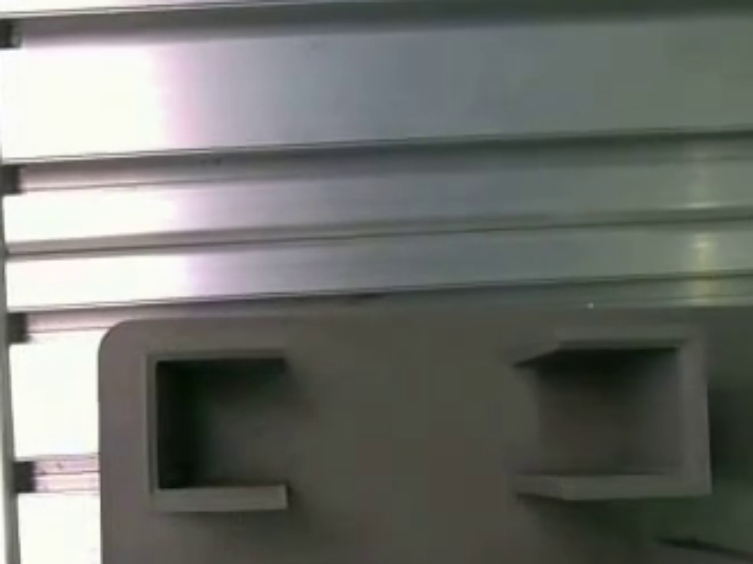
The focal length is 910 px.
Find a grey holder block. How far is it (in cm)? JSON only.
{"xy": [619, 430], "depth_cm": 23.3}
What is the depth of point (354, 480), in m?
0.236
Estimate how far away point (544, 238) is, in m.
0.245
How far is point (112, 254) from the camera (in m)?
0.244
